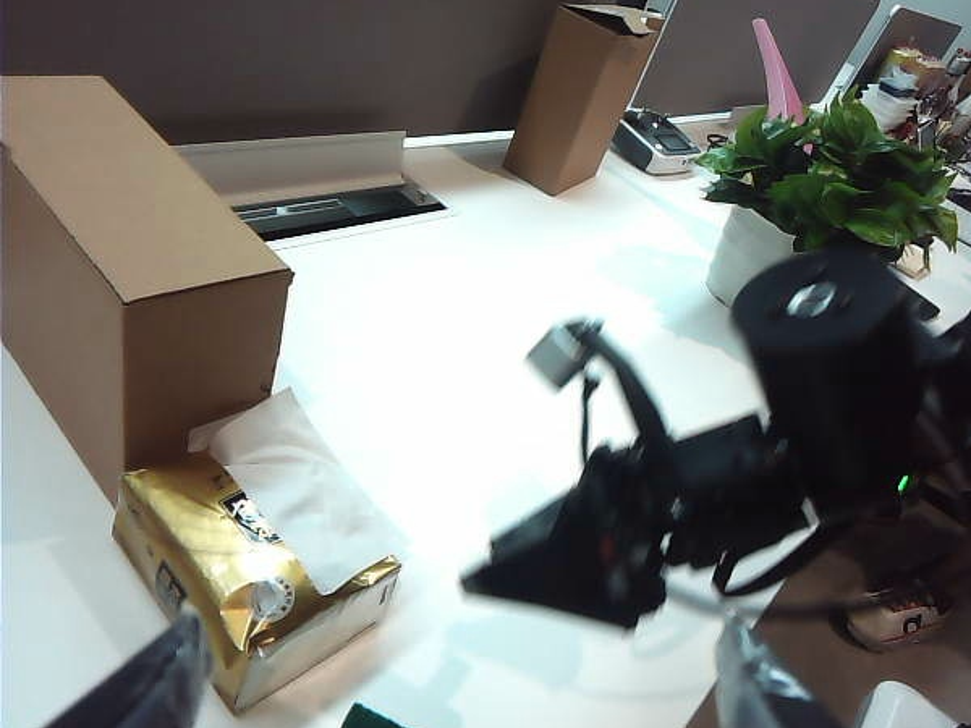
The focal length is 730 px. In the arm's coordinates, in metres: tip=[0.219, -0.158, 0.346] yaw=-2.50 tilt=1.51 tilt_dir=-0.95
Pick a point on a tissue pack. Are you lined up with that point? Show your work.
Tissue pack: at (245, 565)
Going straight down, the gripper lands: below the picture
Error right in the picture ≈ -0.077 m
Error up in the picture ≈ 0.205 m
Picture right, in the arm's axes = (cos(yaw), sin(yaw)) = (cos(-2.50), sin(-2.50)) = (-0.801, -0.598)
Picture up, in the arm's axes = (-sin(yaw), cos(yaw)) = (0.598, -0.801)
Move = error right × picture right + error up × picture up = -0.077 × (-0.801, -0.598) + 0.205 × (0.598, -0.801) = (0.184, -0.118) m
Target = tip + move = (0.219, -0.158) + (0.184, -0.118) = (0.403, -0.276) m
Length of the move = √(0.184² + (-0.118)²) = 0.219 m
Lined up (within 0.02 m)? 0.219 ≥ 0.02, so no
